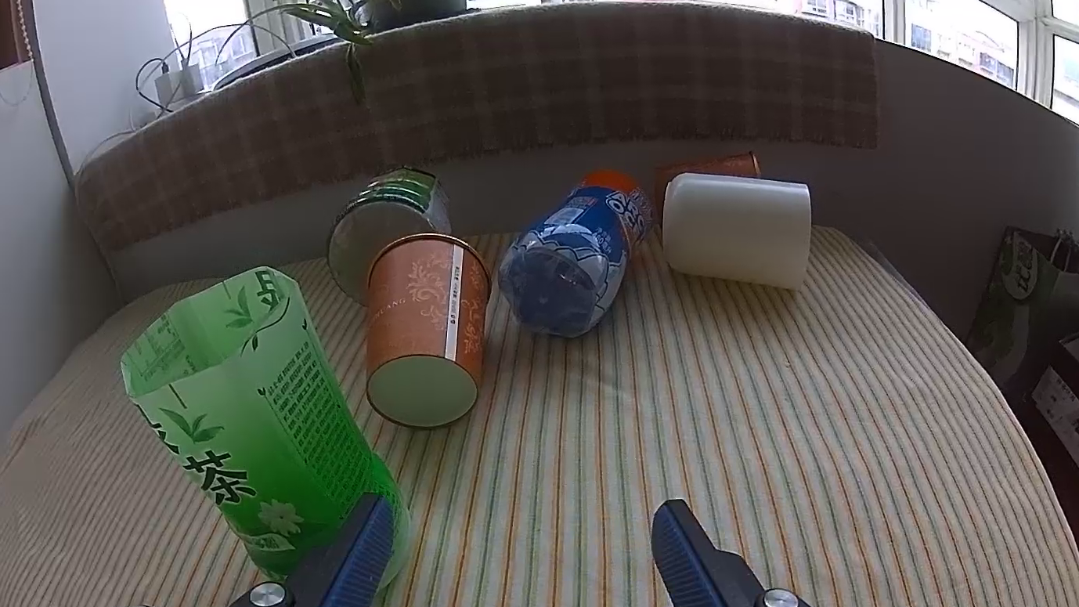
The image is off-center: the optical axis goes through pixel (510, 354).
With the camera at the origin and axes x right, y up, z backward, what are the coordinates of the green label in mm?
-80, 92, -283
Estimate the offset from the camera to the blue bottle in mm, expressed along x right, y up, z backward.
30, 55, -241
